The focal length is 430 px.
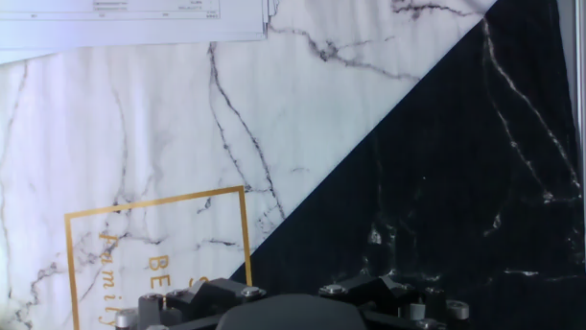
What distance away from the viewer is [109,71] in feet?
1.37

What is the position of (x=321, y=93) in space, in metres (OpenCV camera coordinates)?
(0.028, -0.069, 0.416)

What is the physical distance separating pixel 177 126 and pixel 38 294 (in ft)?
0.68

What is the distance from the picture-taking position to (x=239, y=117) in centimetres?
41.7

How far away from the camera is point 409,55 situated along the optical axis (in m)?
0.41

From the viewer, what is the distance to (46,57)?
0.42 metres

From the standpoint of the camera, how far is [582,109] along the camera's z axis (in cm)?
41.2

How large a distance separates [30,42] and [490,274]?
49.1cm

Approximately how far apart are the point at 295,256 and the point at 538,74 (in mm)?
291

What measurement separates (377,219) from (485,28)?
21.1 cm

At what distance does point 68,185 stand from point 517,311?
0.45m

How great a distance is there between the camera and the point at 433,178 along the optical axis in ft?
1.36

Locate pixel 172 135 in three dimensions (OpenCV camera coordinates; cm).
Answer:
(-11.6, -2.8, 41.8)

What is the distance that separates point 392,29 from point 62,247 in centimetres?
37.8

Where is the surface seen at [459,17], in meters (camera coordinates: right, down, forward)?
(0.161, -0.142, 0.414)

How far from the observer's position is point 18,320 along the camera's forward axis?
0.42m

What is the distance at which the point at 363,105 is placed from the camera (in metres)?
0.42

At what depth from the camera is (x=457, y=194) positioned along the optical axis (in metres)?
0.41
